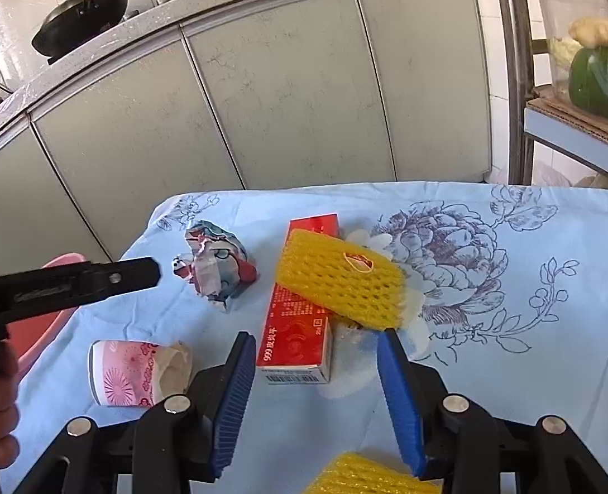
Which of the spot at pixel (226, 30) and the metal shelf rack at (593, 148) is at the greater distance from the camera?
The spot at pixel (226, 30)

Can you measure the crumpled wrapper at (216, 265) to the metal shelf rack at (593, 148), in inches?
16.1 inches

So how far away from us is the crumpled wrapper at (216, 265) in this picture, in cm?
24.9 centimeters

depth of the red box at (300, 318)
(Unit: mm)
209 millimeters

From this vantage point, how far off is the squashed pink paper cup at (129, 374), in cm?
19.8 centimeters

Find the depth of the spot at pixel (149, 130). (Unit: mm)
673 millimeters

